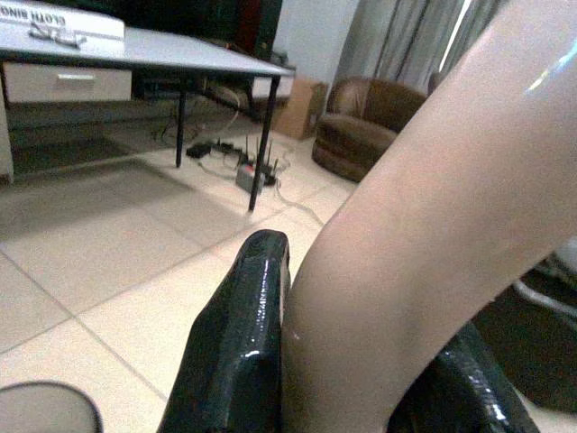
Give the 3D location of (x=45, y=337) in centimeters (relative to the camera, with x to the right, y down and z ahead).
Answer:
(-57.2, 29.2, 85.2)

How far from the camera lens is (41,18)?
0.964 metres

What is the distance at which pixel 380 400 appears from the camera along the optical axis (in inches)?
2.27

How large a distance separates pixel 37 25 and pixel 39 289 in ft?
2.228

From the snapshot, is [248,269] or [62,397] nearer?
[248,269]

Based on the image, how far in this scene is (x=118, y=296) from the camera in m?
1.002

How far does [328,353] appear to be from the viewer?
0.056 metres

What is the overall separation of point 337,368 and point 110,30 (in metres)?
1.285

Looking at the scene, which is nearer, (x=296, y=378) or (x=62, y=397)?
(x=296, y=378)

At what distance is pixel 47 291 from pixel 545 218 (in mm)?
1151

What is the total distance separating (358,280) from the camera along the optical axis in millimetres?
56

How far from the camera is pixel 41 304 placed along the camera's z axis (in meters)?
0.925

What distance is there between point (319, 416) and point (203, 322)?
2.4 centimetres

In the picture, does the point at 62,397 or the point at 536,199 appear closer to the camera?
the point at 536,199

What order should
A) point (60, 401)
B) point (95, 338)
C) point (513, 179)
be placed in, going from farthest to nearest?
point (95, 338)
point (60, 401)
point (513, 179)

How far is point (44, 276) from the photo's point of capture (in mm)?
1001

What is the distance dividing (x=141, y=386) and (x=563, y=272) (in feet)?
3.588

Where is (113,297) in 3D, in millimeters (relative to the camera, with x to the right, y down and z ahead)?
(-482, 230, 995)

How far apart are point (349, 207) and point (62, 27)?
1.223 metres

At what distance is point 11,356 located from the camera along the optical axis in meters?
0.801

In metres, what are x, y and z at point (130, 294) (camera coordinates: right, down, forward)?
(-0.444, 0.227, 1.015)

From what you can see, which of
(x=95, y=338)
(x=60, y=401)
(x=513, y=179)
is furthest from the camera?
(x=95, y=338)

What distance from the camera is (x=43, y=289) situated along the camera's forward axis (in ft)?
3.161
